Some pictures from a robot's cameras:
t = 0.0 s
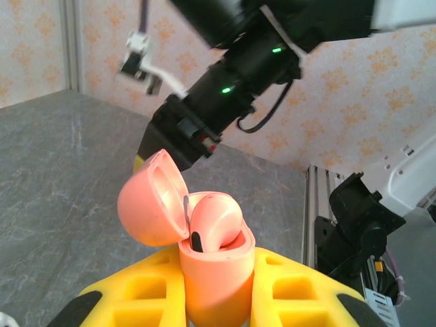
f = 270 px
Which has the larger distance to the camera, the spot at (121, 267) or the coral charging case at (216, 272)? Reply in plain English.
Of the spot at (121, 267) and the coral charging case at (216, 272), the more remote from the camera is the spot at (121, 267).
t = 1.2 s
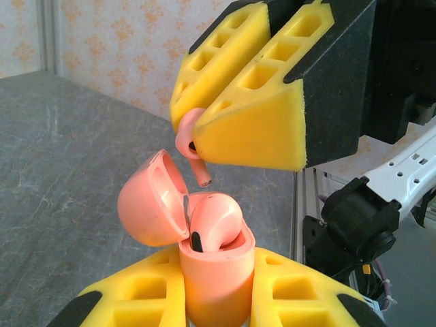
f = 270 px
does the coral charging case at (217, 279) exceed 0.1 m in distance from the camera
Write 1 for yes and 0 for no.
0
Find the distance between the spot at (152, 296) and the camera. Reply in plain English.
Along the camera's viewing axis, the spot at (152, 296) is 0.069 m out.
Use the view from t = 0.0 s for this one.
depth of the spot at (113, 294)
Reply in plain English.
The distance from the camera to the spot at (113, 294) comes out to 0.060 m.
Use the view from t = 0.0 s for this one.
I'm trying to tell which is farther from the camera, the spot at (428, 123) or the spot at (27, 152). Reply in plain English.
Depth comparison of the spot at (428, 123) and the spot at (27, 152): the farther is the spot at (27, 152).
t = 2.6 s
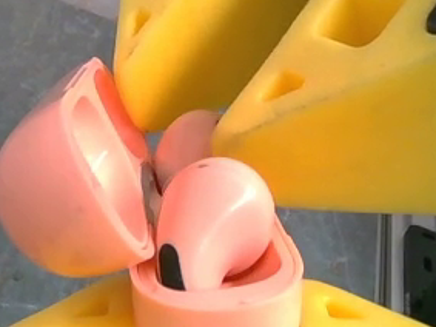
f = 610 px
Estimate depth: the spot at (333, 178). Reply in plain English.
In camera coordinates, the spot at (333, 178) has a depth of 0.090 m.
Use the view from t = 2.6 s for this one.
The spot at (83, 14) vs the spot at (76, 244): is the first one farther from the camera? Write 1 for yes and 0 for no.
1
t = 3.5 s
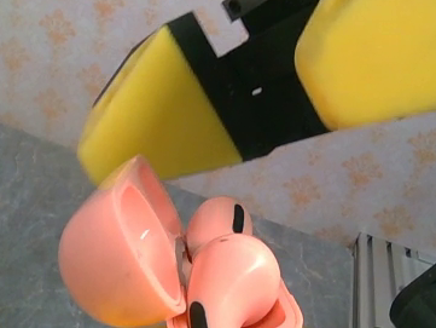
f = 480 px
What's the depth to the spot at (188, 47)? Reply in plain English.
Relative to the camera, the spot at (188, 47) sits at a depth of 0.176 m.
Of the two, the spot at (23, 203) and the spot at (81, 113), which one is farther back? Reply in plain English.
Of the pair the spot at (23, 203) and the spot at (81, 113), the one farther out is the spot at (81, 113).
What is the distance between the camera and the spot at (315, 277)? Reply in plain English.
The picture puts the spot at (315, 277) at a depth of 0.584 m.
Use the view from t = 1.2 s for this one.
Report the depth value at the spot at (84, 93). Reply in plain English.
Measured from the camera, the spot at (84, 93) is 0.660 m away.
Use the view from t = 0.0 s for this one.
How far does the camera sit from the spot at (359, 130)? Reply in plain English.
The distance from the camera to the spot at (359, 130) is 0.632 m.
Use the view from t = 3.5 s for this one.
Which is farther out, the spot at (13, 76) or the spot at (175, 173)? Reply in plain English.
Of the spot at (13, 76) and the spot at (175, 173), the more distant from the viewpoint is the spot at (13, 76).
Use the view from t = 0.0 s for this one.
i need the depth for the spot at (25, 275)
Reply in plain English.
From the lens, the spot at (25, 275) is about 0.312 m away.
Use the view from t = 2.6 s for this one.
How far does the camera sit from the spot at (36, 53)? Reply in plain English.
The camera sees the spot at (36, 53) at a depth of 0.570 m.
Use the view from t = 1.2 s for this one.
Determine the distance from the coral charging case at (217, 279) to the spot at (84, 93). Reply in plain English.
The segment joining the coral charging case at (217, 279) and the spot at (84, 93) has a length of 0.706 m.
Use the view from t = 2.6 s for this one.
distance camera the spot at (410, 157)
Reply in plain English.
The range from the camera to the spot at (410, 157) is 0.086 m.
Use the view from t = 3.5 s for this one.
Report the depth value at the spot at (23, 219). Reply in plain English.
The distance between the lens and the spot at (23, 219) is 0.547 m.
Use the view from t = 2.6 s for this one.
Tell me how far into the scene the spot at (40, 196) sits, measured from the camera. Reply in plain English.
The scene depth at the spot at (40, 196) is 0.063 m.
